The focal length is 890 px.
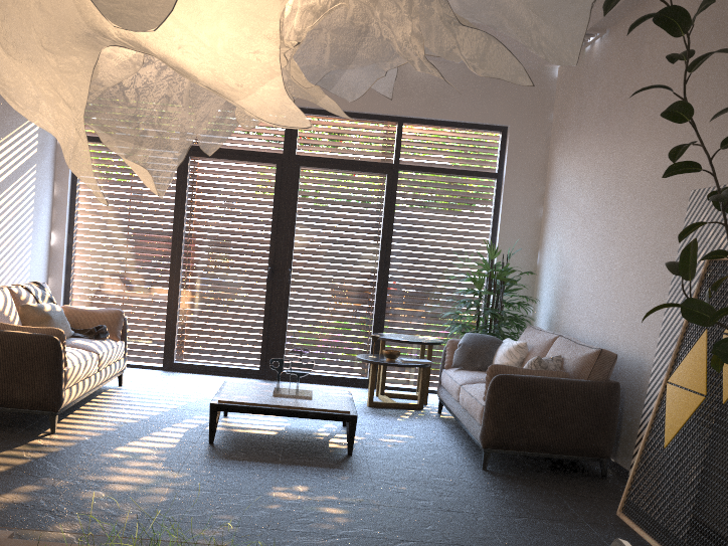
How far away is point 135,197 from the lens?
9.48 metres

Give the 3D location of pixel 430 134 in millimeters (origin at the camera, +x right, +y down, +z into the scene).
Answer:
(708, -1473, 9643)

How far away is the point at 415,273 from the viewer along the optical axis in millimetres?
9672

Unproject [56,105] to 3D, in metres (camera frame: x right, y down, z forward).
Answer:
(-0.35, -0.19, 1.01)

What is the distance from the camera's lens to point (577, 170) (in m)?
8.45

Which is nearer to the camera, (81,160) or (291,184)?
(81,160)

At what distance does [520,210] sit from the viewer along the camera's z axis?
9548 mm

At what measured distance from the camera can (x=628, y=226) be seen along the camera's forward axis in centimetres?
693

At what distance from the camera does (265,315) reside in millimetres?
9509

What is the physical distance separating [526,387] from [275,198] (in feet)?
13.8

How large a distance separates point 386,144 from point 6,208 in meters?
3.94

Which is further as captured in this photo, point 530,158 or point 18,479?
point 530,158

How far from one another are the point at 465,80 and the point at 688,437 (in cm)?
550

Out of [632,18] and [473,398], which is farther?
[632,18]

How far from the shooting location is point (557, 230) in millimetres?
8915

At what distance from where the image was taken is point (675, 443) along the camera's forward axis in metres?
5.30

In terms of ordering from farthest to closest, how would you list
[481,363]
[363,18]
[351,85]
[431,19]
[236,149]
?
[236,149] > [481,363] > [351,85] > [363,18] > [431,19]

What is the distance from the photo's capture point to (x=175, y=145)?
4.22 feet

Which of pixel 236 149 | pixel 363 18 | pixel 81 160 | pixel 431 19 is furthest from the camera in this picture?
pixel 236 149

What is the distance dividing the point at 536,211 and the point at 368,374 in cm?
248

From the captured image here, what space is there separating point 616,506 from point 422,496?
1.25m

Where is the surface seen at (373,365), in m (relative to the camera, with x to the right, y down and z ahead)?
(0.09, 0.87, 8.38)

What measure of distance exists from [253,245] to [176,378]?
1.66 metres
